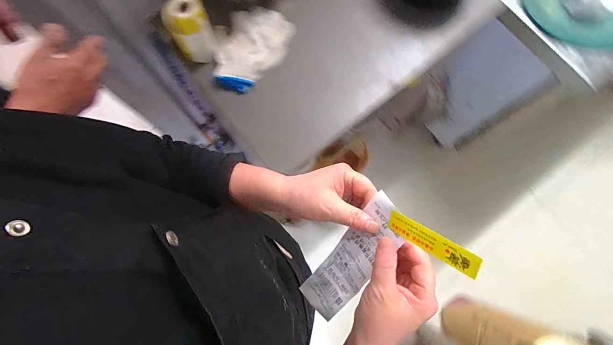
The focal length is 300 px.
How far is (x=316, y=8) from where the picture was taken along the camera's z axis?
2.568 feet

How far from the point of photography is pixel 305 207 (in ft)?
1.03

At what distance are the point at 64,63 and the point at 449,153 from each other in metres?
1.39

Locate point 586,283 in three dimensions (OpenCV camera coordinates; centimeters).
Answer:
(131.6, 52.2, 142.0)

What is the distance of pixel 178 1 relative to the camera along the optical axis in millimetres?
615

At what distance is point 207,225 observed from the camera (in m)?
0.29

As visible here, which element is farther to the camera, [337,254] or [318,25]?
[318,25]

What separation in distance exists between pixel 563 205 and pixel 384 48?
4.461 feet

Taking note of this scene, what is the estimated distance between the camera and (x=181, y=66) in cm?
92.9

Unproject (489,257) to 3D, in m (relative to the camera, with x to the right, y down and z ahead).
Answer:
(0.930, 0.432, 1.529)

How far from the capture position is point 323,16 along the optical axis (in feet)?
2.60

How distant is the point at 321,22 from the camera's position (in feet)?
2.60

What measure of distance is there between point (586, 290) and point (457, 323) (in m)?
0.79

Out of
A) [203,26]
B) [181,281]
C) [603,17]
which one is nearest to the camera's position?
[181,281]

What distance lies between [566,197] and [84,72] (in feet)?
6.35

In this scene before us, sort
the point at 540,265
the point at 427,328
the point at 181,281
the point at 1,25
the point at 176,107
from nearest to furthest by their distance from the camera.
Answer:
the point at 181,281 < the point at 1,25 < the point at 176,107 < the point at 427,328 < the point at 540,265

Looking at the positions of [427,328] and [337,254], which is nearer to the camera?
[337,254]

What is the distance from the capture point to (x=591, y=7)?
2.358ft

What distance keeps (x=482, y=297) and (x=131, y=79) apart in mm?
1690

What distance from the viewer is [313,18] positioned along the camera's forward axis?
0.79 m

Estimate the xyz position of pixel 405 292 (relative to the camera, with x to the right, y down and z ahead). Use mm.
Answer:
(96, 116, 292)

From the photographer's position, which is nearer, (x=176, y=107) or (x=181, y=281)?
(x=181, y=281)

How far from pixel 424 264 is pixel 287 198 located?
0.15 metres
